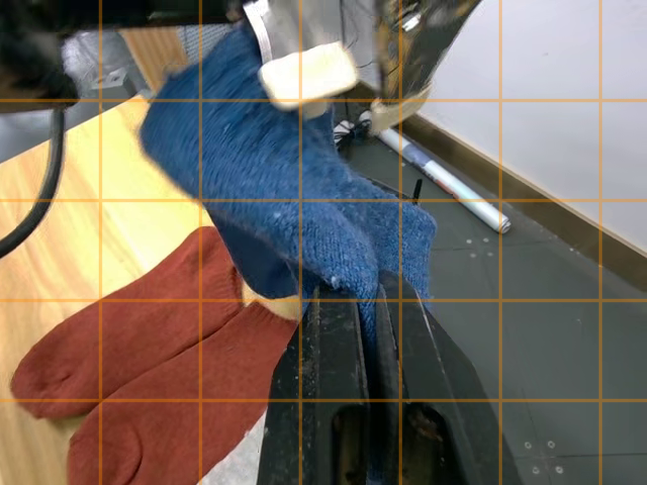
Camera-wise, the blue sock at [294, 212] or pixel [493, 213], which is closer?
The blue sock at [294, 212]
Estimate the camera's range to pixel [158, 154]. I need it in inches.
4.4 inches
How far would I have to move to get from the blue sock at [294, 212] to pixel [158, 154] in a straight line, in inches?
1.9 inches
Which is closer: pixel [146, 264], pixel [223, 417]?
Pixel [223, 417]
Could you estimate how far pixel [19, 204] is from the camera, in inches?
15.6 inches
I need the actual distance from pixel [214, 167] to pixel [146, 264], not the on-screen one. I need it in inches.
10.3 inches
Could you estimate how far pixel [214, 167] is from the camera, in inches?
4.1 inches
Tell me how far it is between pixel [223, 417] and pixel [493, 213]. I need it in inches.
38.6 inches
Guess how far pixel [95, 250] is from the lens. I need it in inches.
13.7 inches
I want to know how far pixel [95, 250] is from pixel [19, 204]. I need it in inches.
4.9 inches
